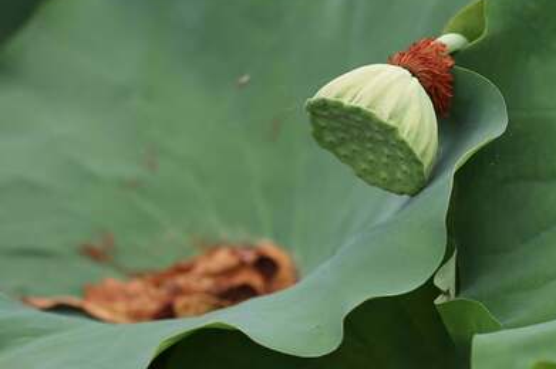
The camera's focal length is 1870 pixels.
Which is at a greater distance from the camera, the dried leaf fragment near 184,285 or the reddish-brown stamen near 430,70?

the dried leaf fragment

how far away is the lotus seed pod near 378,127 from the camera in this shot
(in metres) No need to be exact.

Roughly 0.96m from the viewpoint.

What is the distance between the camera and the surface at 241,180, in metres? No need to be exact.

The depth is 1.22m.

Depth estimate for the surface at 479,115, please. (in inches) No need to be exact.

Maybe 39in.

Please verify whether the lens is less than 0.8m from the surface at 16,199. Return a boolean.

False

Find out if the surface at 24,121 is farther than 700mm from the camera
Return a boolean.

True

